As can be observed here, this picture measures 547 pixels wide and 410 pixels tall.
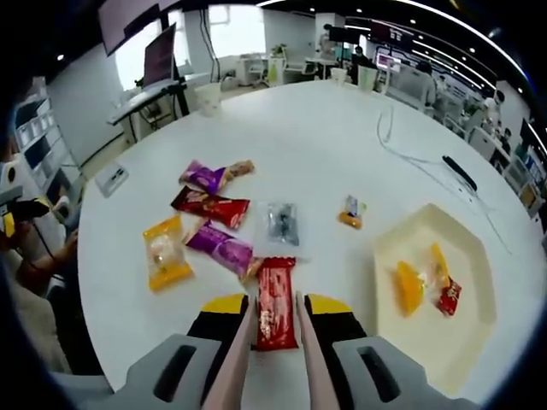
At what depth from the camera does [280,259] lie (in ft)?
0.492

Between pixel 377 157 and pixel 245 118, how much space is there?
0.958 feet

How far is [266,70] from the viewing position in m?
3.078

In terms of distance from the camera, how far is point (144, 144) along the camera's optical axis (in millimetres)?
352

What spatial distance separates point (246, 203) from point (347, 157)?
0.176 metres

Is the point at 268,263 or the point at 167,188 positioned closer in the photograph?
the point at 268,263

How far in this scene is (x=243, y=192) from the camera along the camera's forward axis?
21.8cm

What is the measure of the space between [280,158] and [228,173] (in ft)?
0.271

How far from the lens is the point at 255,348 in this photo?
10.5 centimetres

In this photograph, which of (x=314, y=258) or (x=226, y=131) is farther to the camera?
(x=226, y=131)

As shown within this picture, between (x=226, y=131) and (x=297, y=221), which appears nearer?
(x=297, y=221)

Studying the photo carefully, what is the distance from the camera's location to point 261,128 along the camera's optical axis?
33.0 centimetres

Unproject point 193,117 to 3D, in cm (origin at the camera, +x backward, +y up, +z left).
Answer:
(-41.8, 26.3, 23.1)

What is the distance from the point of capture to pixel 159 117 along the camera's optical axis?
7.743ft

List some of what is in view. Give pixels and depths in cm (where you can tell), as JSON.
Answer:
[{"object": "cup", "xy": [209, 98], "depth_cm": 37.2}, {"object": "cream hexagonal tray", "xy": [479, 256]}, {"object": "orange packet", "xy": [408, 289], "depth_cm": 11.4}, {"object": "cable", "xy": [388, 138]}, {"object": "red snack packet", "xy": [275, 301], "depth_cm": 12.6}]

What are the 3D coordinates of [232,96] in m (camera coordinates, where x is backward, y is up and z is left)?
(-3.094, 2.376, 0.912)

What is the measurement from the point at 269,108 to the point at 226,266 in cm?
40.8

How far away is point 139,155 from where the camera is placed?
0.315 meters
